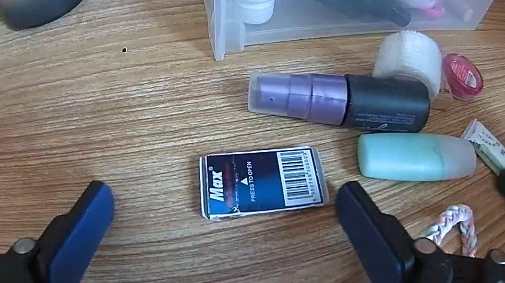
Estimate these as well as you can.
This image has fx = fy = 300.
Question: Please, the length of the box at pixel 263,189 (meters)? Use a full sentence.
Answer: The actual length of the box at pixel 263,189 is close to 0.052 m.

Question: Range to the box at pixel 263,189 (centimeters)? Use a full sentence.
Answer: The distance between the lens and the box at pixel 263,189 is 11.3 cm.

